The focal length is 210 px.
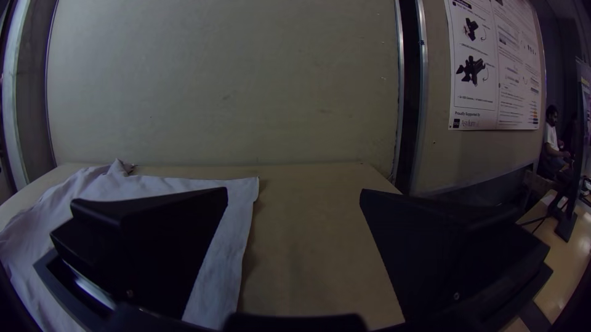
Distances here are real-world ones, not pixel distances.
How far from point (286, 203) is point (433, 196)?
603mm

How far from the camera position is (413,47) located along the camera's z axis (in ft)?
1.72

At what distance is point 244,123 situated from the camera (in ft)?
1.81

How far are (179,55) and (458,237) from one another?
25.21 inches

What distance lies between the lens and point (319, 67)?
53.0 cm

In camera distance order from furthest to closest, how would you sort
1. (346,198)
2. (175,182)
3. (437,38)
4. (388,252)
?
(437,38), (175,182), (346,198), (388,252)

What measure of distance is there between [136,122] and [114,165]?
15.7cm

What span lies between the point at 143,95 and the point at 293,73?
45.2 cm

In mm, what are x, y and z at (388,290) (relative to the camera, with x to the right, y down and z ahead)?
(104, 168, 174)

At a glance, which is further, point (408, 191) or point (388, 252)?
point (408, 191)

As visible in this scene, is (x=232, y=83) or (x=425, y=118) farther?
(x=425, y=118)

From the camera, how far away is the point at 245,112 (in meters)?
0.55

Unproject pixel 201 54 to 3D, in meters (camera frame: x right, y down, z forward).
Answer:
(-0.251, -0.233, 0.500)

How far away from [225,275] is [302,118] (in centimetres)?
42.8

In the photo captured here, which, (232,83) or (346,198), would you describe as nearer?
(346,198)

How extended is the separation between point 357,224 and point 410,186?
43.1 cm

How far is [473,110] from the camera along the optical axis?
57.5 centimetres

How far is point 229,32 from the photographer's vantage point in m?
0.49

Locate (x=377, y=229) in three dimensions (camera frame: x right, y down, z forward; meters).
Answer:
(0.038, 0.041, 0.086)

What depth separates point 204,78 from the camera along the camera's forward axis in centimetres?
51.6

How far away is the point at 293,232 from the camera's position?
0.29m

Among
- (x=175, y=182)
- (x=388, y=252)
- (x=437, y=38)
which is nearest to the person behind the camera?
(x=388, y=252)

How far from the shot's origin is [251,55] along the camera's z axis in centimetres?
51.2
